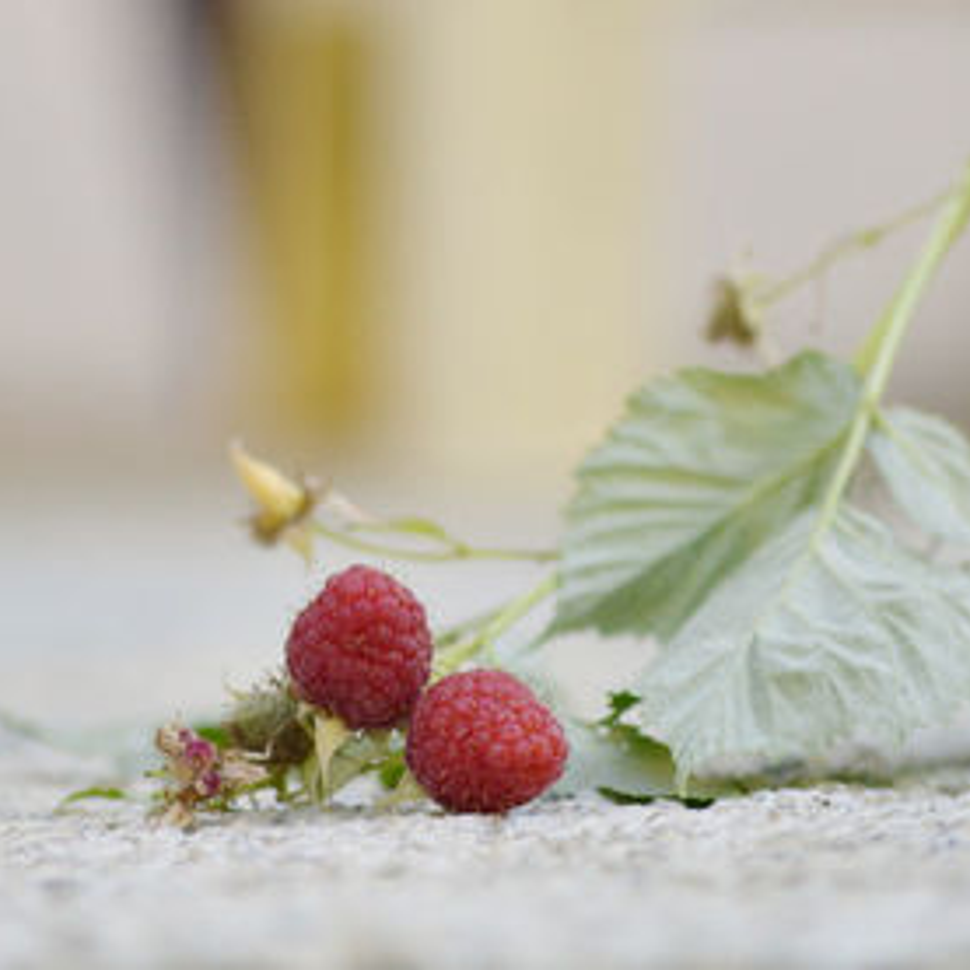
The red raspberry at (362,649) measures 17 millimeters across.
Along the camera's viewing axis, the green leaf at (824,649) is 410 millimeters out.
Between the red raspberry at (362,649) and the green stem at (929,267), the more distant from the lens is the green stem.
